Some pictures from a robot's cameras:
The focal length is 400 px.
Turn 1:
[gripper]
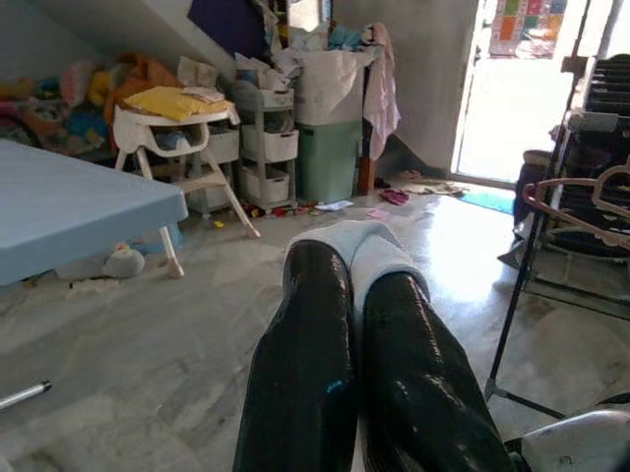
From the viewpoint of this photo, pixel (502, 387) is 1209 mm away.
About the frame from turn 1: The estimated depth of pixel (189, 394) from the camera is 1134 mm.
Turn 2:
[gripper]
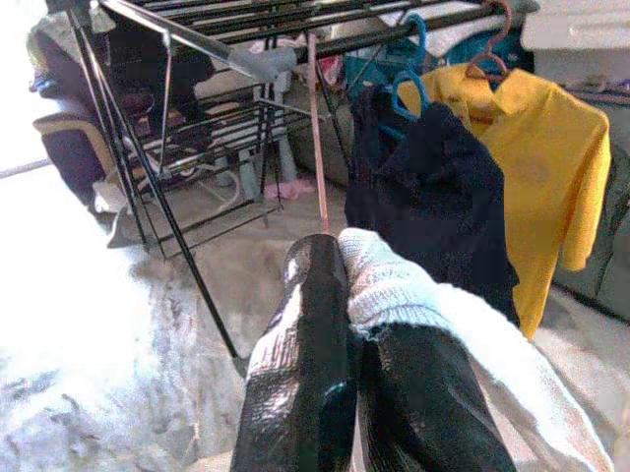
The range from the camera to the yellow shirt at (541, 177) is 708 mm.
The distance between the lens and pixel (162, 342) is 1189 mm.
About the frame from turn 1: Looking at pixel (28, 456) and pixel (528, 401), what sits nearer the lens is pixel (28, 456).
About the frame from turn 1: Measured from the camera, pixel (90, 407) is 1082 mm away.
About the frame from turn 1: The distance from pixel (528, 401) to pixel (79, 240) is 1187 mm.
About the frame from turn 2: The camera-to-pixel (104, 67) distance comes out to 920 mm.
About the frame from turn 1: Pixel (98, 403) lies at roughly 1097 mm from the camera.
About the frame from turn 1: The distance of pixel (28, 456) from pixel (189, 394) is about 380 mm.
